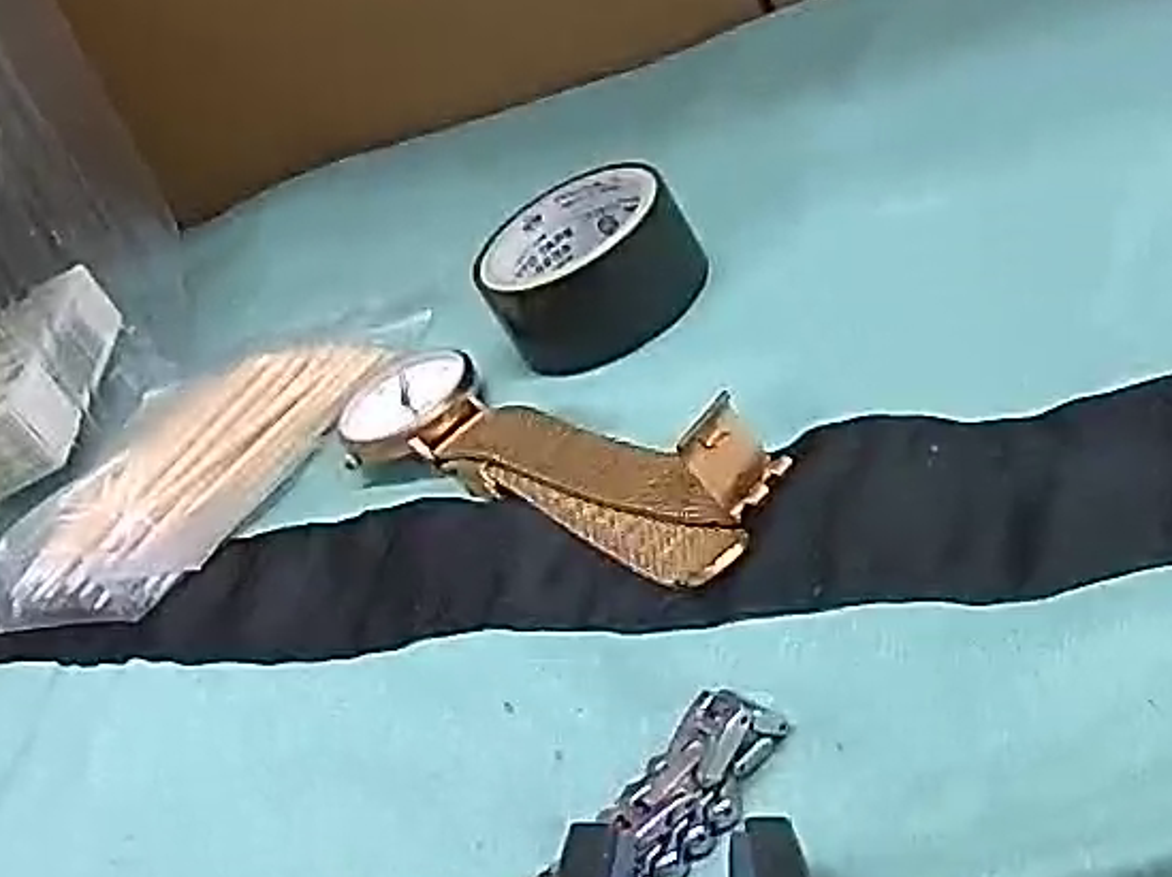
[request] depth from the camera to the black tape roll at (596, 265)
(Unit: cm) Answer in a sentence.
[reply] The camera is 27.0 cm from the black tape roll at (596, 265).
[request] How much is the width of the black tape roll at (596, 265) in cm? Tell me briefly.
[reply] roughly 3.7 cm
